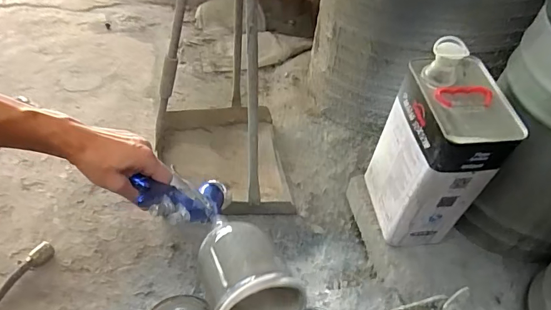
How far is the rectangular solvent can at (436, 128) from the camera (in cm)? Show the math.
Opposite edges: (493, 77), (377, 220)
Actual size ≈ 28.4 cm
Size in the image = √((493 - 377)² + (220 - 77)²) = 184 px
Focal length ≈ 410 px
Distance = focal length · actual size / size in the image = 410 · 28.4 / 184 = 63.3 cm
